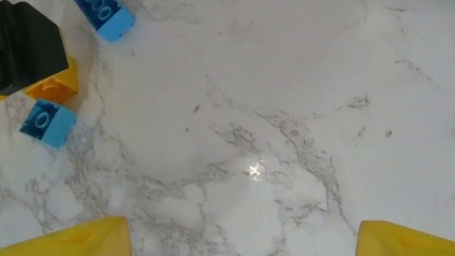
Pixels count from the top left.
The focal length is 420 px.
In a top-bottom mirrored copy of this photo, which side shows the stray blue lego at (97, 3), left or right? left
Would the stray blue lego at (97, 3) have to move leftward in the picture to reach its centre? no
